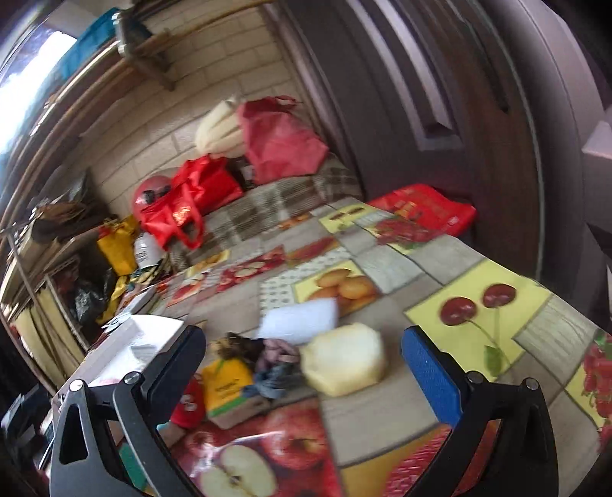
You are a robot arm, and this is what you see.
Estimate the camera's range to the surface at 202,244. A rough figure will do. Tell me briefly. That's 29 in.
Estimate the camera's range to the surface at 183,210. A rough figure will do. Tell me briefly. That's 27 in.
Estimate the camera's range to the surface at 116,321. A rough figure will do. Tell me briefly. That's 18 in.
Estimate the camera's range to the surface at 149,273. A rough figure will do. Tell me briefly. That's 32 in.
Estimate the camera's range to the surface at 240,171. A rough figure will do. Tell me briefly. That's 33 in.
